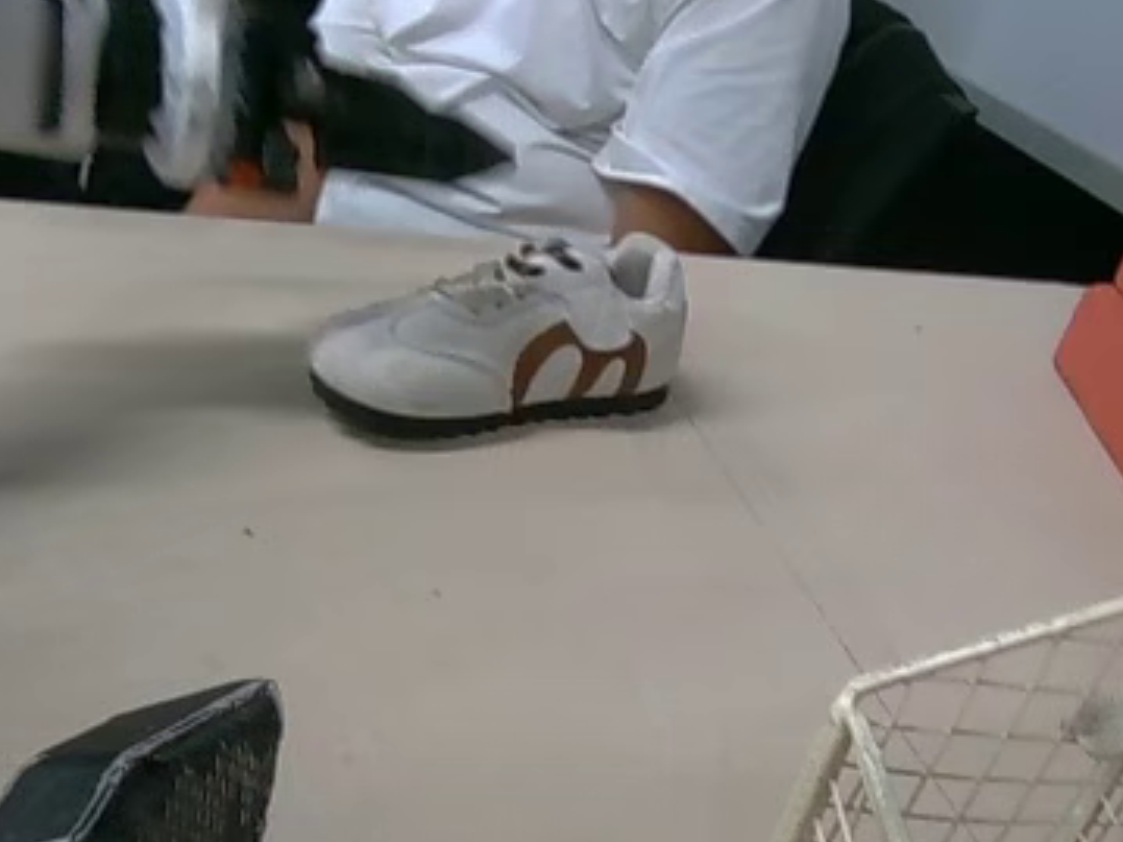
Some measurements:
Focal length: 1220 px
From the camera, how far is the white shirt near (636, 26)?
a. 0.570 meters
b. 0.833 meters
b. 0.833 meters
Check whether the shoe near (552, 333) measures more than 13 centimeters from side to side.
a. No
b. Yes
a. No
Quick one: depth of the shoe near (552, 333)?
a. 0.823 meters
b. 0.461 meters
b. 0.461 meters
